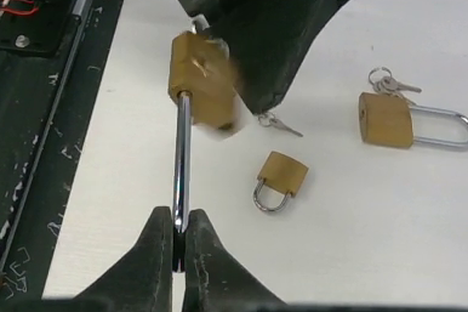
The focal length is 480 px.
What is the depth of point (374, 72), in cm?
51.0
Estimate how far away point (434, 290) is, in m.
0.380
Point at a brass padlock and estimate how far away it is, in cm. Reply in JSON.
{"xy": [283, 174], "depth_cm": 41.9}
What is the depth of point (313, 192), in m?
0.425
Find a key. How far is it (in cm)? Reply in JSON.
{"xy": [269, 123], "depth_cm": 46.4}
